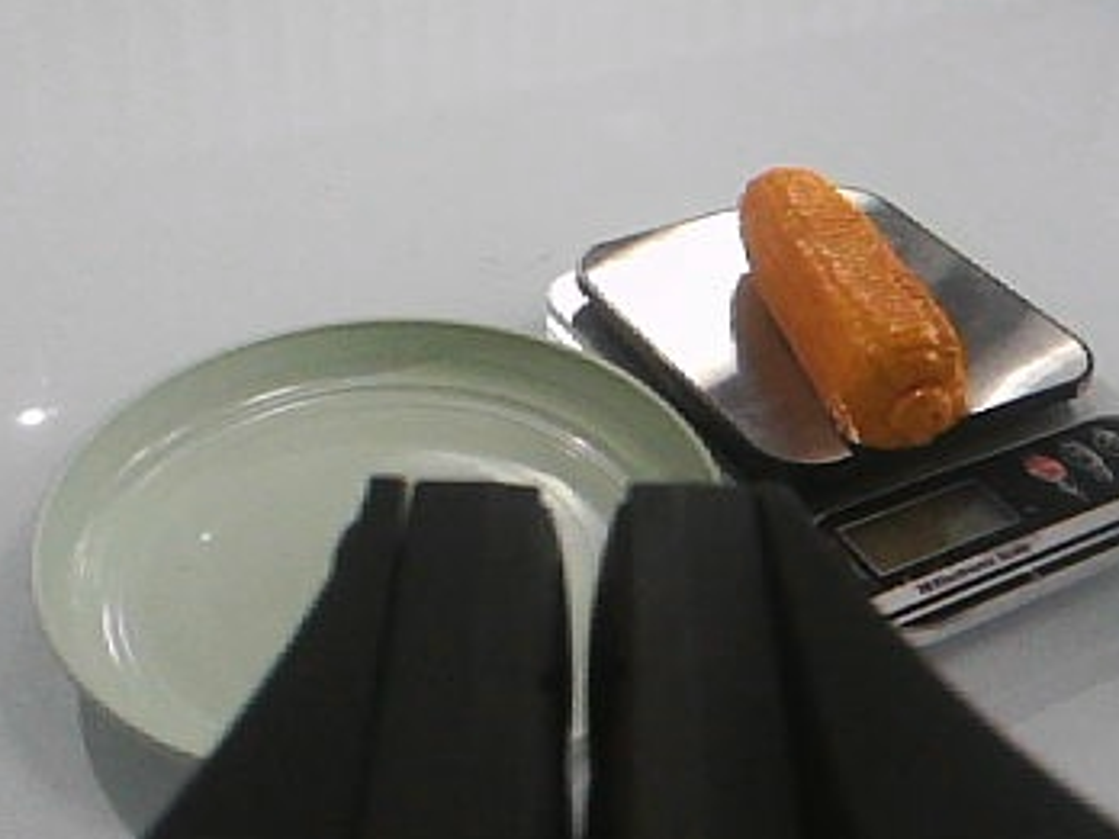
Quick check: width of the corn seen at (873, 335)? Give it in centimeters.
approx. 4 cm
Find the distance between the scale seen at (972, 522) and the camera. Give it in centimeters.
approx. 47 cm
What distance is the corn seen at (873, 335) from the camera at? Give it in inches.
approx. 18 in
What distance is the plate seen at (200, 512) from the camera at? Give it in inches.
approx. 19 in
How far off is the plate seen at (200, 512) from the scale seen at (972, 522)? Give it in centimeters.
approx. 23 cm
